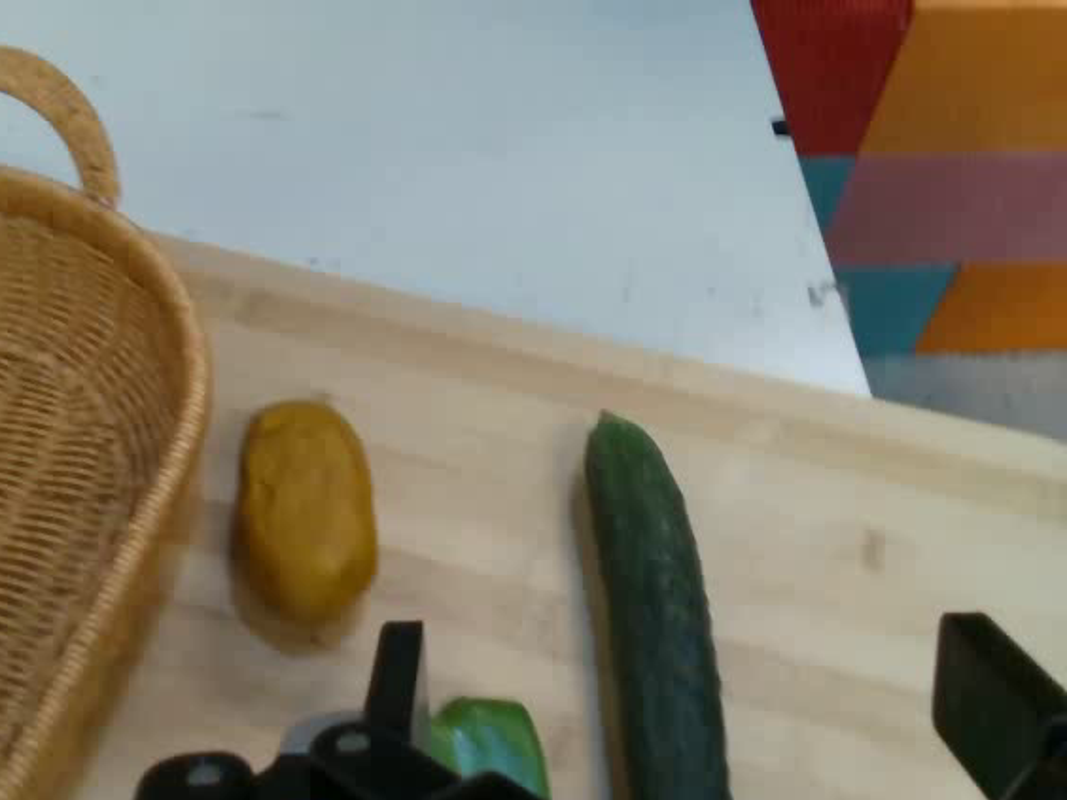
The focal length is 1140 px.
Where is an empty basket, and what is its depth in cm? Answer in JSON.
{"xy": [6, 528], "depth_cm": 47.8}
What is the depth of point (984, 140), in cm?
111.7
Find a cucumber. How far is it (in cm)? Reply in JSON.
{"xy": [661, 655], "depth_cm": 42.1}
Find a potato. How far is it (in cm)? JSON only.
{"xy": [307, 509], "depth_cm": 43.0}
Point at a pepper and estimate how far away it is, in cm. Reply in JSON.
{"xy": [490, 742], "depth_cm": 40.6}
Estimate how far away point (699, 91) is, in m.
0.680
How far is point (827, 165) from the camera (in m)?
1.138
